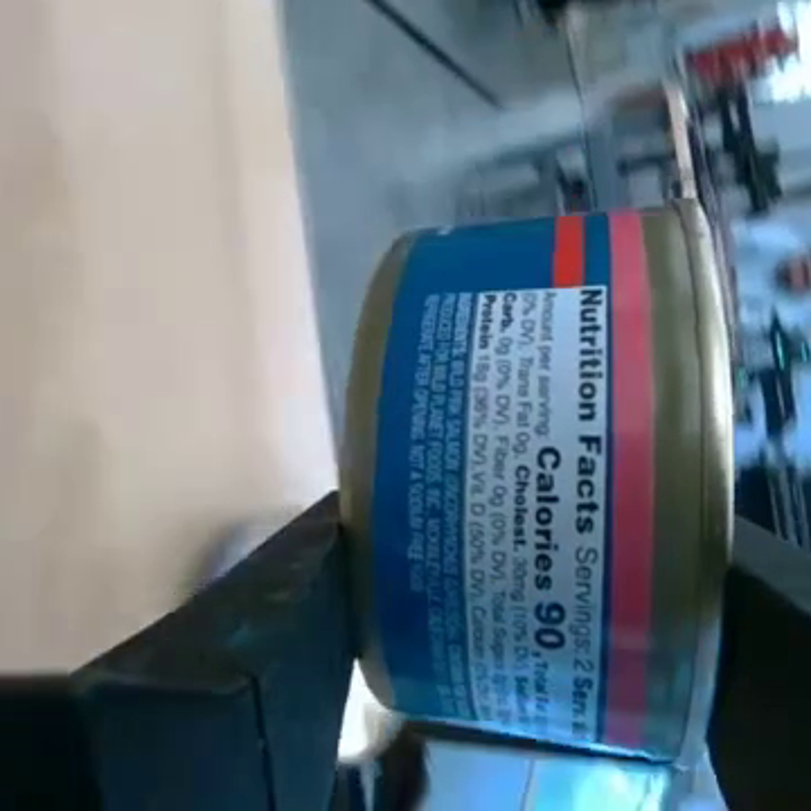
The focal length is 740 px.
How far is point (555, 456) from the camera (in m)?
0.081
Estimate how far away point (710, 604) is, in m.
0.079
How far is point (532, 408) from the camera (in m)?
0.082
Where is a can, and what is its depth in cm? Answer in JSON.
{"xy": [541, 431], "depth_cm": 8.2}
